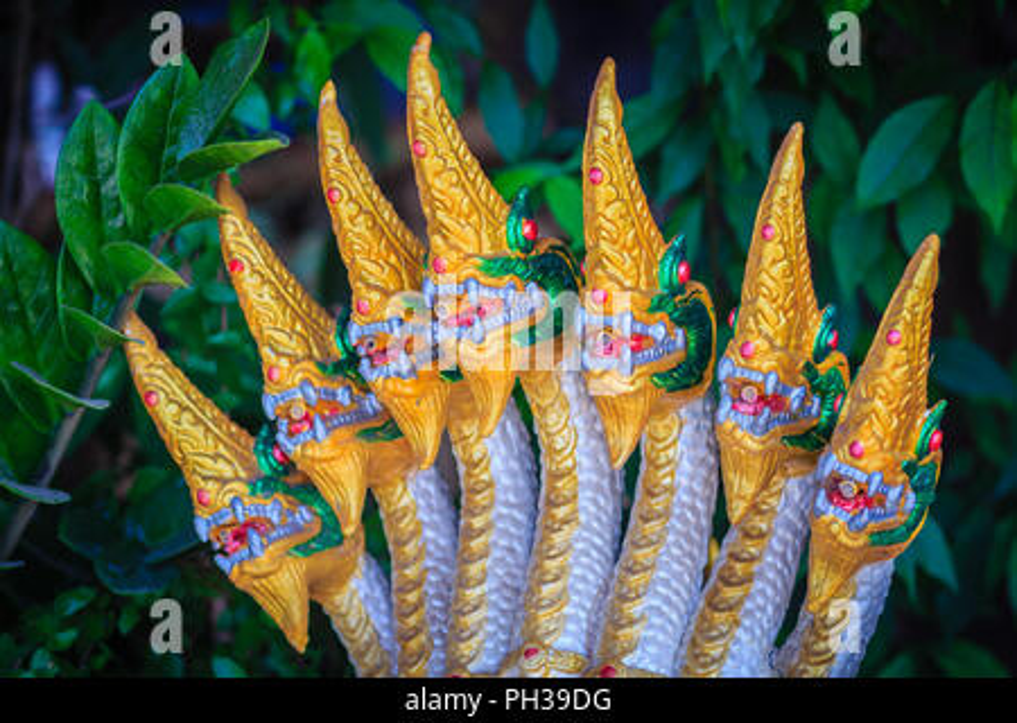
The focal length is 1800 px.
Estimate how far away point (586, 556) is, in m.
1.031
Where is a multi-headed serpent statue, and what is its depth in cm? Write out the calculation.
Position in the image: (586, 428)
Endpoints: (132, 367), (932, 482)
Size in the image = sqrt((932 - 132)^2 + (482 - 367)^2) = 808 px
Real size ≈ 44.8 cm
Depth = focal length * real size / size in the image = 1800 * 44.8 / 808 = 99.8 cm
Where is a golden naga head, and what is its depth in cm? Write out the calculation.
Position in the image: (636, 290)
Endpoints: (604, 64), (627, 457)
Size in the image = sqrt((627 - 604)^2 + (457 - 64)^2) = 394 px
Real size ≈ 21.0 cm
Depth = focal length * real size / size in the image = 1800 * 21.0 / 394 = 95.9 cm
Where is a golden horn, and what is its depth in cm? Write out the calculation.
Position in the image: (615, 199)
Endpoints: (604, 62), (627, 288)
Size in the image = sqrt((627 - 604)^2 + (288 - 62)^2) = 227 px
Real size ≈ 12.1 cm
Depth = focal length * real size / size in the image = 1800 * 12.1 / 227 = 95.9 cm
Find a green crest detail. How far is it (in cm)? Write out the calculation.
Position in the image: (694, 340)
Endpoints: (672, 245), (688, 387)
Size in the image = sqrt((688 - 672)^2 + (387 - 245)^2) = 143 px
Real size ≈ 7.8 cm
Depth = focal length * real size / size in the image = 1800 * 7.8 / 143 = 98.2 cm
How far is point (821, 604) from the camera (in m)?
0.971
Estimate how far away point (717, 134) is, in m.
1.268
